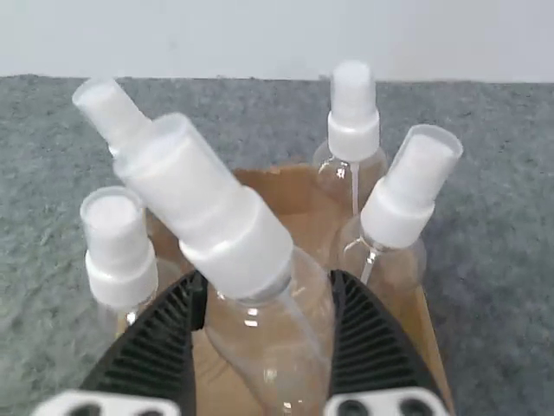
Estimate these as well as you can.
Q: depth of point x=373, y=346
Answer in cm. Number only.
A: 10
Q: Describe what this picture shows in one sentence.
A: A gripper with black fingers holds a clear spray bottle with a white cap, with more such bottles around it and a brown box on a grey surface.
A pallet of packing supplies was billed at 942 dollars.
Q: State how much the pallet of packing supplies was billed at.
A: The pallet was billed at 942 dollars.
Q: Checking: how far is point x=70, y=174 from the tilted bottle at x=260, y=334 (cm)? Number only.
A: 33
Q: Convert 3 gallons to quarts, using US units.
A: 12 quarts
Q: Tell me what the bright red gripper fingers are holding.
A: The gripper fingers are black, not red, and they are holding a clear bottle with a white top.
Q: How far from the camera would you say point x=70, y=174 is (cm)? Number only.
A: 38
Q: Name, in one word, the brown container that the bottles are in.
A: Box
